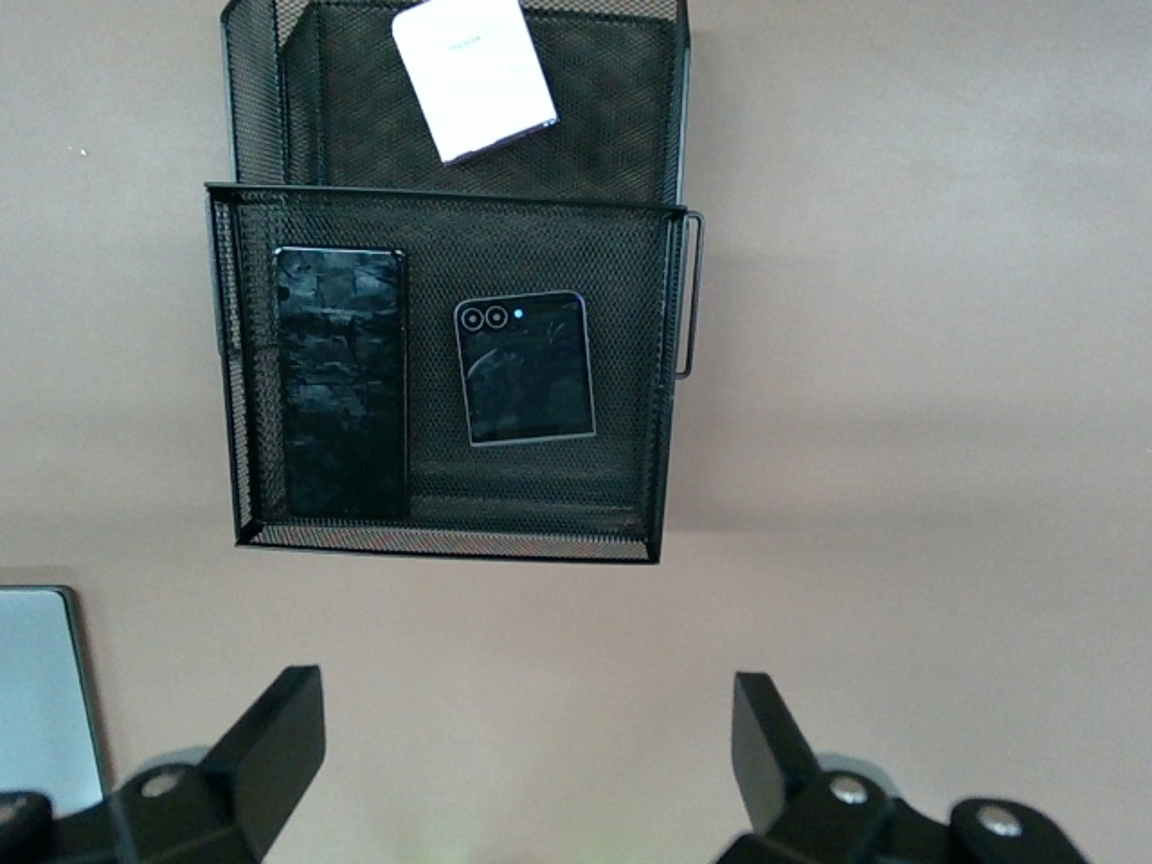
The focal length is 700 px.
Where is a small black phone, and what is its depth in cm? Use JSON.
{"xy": [526, 373], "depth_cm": 38.4}
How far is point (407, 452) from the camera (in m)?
0.41
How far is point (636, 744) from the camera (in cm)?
60.5
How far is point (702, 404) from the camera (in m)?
0.53
